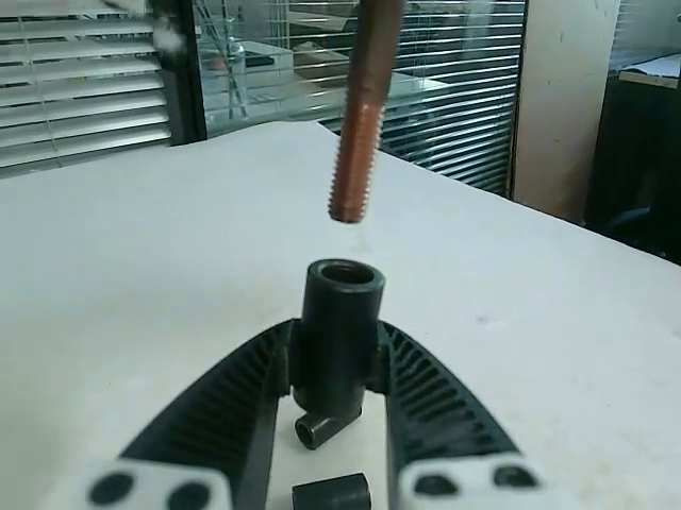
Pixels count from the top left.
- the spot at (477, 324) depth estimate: 35.4 centimetres
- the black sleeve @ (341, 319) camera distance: 12.0 centimetres
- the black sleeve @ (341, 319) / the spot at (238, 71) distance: 92.9 centimetres
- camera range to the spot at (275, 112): 103.1 centimetres
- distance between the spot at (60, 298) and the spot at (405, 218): 32.7 centimetres
